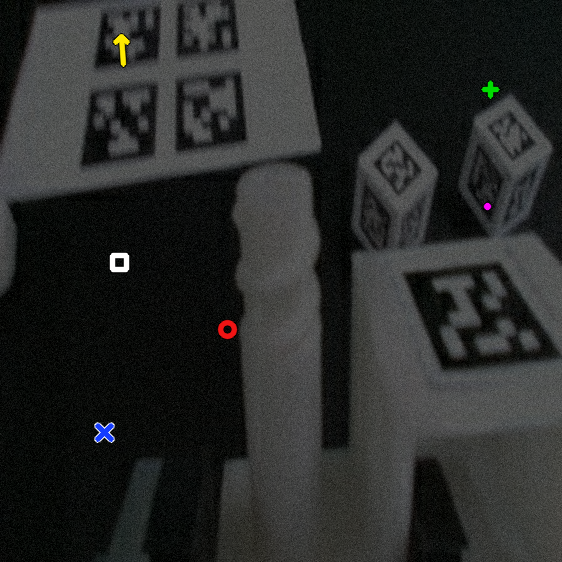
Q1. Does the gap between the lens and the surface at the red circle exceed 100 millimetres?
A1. yes

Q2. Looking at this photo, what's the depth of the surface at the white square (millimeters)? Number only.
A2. 221

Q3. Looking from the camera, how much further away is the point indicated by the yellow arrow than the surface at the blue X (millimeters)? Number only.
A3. 114

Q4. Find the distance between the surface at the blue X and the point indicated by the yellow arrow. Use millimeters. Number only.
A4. 186

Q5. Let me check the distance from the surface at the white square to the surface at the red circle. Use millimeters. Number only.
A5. 67

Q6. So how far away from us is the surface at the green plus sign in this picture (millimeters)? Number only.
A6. 281

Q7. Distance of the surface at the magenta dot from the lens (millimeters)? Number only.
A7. 221

